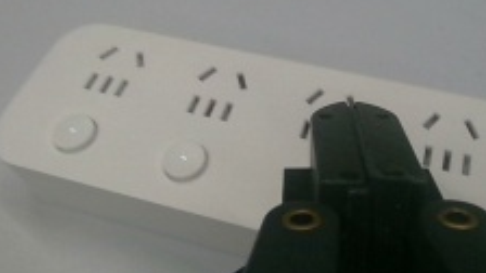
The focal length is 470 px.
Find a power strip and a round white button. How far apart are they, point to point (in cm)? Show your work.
Power strip: at (150, 133), depth ≈ 16.4 cm
Round white button: at (77, 128), depth ≈ 16.3 cm
Offset in the image plane ≈ 2.6 cm
Depth offset = 16.4 - 16.3 = 0.1 cm
Total distance = sqrt(offset in the image plane^2 + depth offset^2) = sqrt(2.6^2 + 0.1^2) = 2.6 cm
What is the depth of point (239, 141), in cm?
16.1
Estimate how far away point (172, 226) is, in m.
0.163
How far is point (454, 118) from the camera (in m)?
0.164
